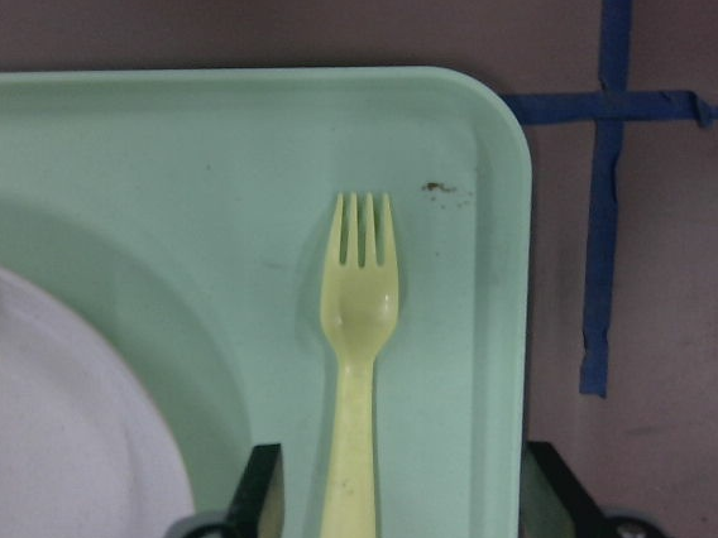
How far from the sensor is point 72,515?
0.228 meters

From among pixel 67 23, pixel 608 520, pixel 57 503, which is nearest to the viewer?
pixel 608 520

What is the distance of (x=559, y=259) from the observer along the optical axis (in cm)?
22.1

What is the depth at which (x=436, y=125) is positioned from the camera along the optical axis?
0.210 m

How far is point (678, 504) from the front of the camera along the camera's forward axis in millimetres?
241

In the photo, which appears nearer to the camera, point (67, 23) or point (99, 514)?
point (67, 23)

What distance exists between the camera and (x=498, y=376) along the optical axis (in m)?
0.225

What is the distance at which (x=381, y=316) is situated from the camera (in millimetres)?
210

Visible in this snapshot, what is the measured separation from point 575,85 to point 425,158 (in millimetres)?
61

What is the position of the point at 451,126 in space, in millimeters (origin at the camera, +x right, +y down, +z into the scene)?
(34, -52, 211)

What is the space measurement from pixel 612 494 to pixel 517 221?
12.2 cm

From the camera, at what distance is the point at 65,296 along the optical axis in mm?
213

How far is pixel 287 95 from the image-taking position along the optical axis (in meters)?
0.207

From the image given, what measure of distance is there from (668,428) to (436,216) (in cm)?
12.8

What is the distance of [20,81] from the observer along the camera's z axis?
19.9 cm

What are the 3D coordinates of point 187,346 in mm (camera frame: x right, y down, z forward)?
(-64, 29, 220)

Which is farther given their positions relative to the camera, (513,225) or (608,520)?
(513,225)

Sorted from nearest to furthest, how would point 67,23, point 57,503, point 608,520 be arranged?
point 608,520
point 67,23
point 57,503

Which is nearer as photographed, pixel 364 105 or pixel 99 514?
pixel 364 105

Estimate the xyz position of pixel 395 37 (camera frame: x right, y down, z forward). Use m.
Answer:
(0.013, -0.082, 0.205)

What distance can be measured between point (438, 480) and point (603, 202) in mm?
126

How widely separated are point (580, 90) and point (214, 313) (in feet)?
0.518

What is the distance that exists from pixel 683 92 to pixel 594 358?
4.10 inches
